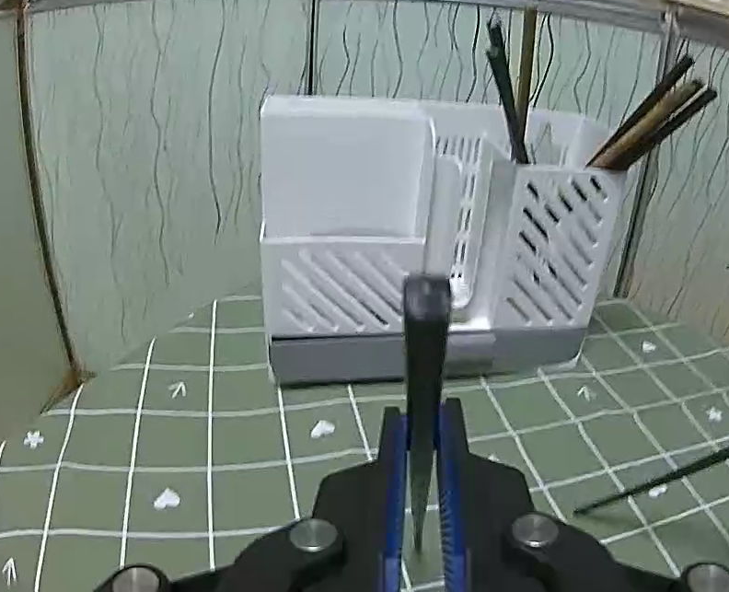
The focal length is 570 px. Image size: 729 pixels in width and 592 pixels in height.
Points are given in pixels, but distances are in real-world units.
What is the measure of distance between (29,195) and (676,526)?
92.7cm

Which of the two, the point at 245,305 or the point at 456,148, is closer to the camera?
the point at 456,148

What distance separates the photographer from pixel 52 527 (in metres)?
0.264

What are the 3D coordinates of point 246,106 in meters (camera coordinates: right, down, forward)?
(-0.158, -0.246, 0.701)

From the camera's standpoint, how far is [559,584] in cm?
6.3

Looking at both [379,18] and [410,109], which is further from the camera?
[379,18]

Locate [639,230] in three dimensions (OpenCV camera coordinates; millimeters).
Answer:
(379, -91, 713)

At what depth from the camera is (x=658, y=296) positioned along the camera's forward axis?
0.758 m

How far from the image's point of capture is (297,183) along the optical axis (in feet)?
1.150

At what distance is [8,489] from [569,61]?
716 mm

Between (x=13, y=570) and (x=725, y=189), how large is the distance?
0.870 m

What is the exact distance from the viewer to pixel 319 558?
0.237ft

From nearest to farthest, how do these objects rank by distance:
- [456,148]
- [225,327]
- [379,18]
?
[456,148] → [225,327] → [379,18]

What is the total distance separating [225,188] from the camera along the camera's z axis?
2.491 ft

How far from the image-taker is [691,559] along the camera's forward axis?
0.854ft

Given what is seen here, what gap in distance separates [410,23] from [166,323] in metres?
0.590

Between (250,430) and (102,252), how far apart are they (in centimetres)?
60.5

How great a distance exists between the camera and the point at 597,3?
588 mm

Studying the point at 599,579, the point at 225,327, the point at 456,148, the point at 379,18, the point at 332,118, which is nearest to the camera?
the point at 599,579

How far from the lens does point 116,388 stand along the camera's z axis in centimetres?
37.0

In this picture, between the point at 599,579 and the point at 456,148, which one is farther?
the point at 456,148

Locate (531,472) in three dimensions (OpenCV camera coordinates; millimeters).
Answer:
(101, 110, 326)

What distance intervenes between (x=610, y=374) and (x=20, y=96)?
858 millimetres
